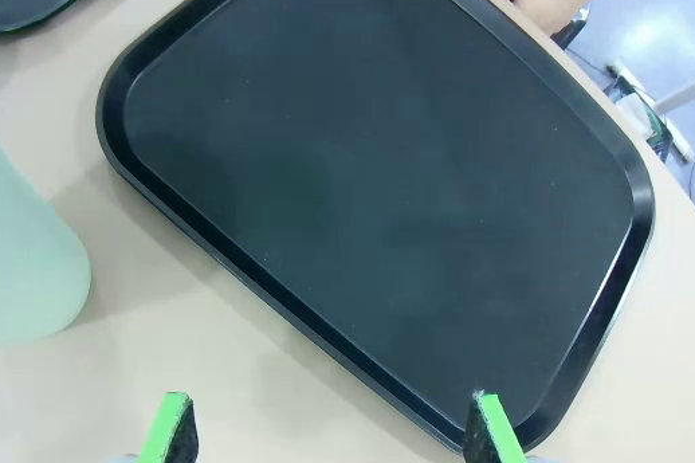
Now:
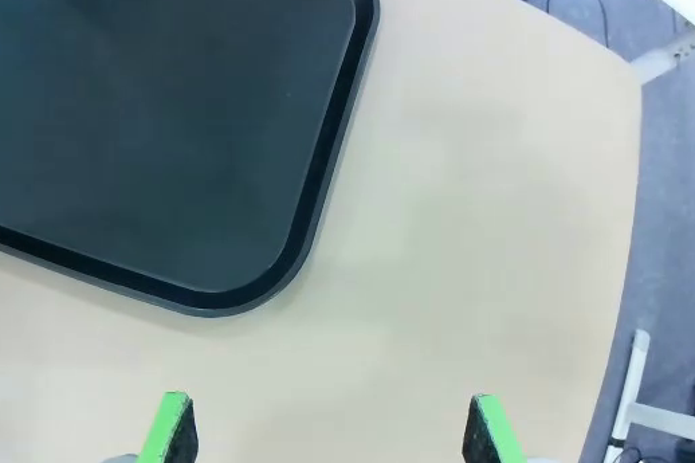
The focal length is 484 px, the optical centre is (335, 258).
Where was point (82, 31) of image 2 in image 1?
[416, 102]
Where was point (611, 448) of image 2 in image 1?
out of view
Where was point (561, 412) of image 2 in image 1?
out of view
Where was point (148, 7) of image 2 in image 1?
[485, 117]
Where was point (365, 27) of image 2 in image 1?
[642, 235]
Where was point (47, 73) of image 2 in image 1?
[368, 126]
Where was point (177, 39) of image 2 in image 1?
[505, 168]
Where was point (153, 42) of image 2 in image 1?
[484, 158]
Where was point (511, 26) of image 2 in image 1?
out of view
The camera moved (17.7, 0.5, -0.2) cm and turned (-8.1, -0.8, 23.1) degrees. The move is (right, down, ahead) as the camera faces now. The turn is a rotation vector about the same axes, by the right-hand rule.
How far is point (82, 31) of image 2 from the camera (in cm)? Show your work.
Match in image 1: (416, 102)
Lens distortion: too large to triangulate
Depth by eye ≈ 27.4 cm
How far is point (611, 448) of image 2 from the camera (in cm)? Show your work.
Match in image 1: out of view, so can't triangulate
Depth by eye ≈ 115.4 cm
